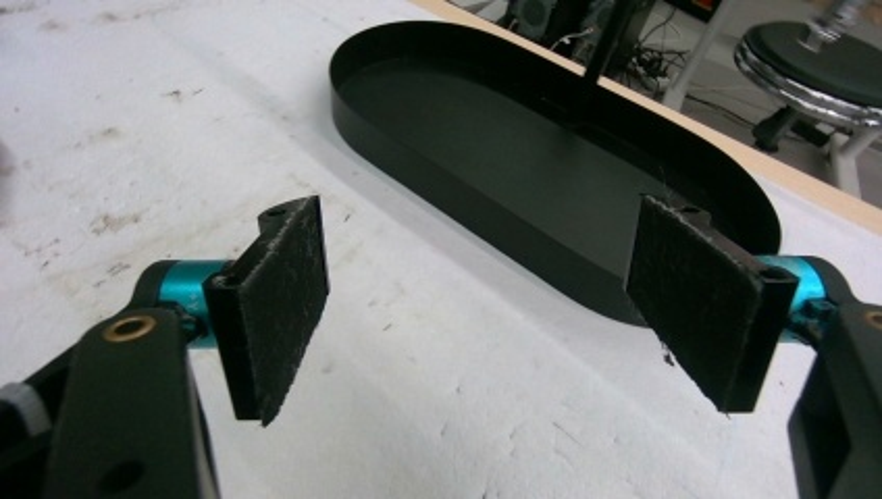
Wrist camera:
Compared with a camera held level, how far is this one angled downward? about 49°
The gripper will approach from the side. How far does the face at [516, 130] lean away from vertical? about 88°
